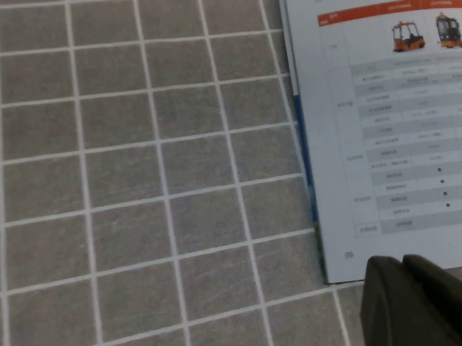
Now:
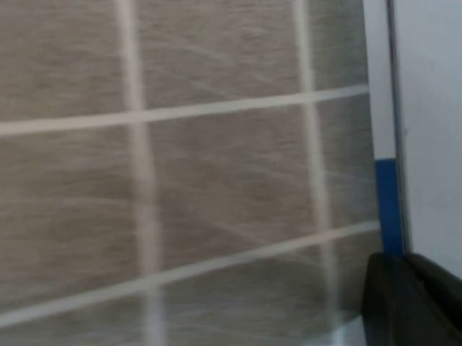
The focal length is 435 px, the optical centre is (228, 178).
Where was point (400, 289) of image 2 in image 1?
on the gripper
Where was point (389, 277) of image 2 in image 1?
on the gripper
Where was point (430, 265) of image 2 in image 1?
on the gripper
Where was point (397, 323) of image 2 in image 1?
on the gripper
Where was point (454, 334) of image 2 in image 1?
on the gripper
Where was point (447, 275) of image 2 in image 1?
on the gripper
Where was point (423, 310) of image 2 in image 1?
on the gripper
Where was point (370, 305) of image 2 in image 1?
on the gripper
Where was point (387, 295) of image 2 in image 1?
on the gripper
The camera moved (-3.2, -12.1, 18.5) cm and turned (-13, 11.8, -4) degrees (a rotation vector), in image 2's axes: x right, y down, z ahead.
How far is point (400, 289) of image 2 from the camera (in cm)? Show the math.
Same point in image 1: it moves with the camera, so can't triangulate
Estimated depth ≈ 9.1 cm
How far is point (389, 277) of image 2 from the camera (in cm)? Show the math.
Same point in image 1: it moves with the camera, so can't triangulate
Estimated depth ≈ 9.7 cm
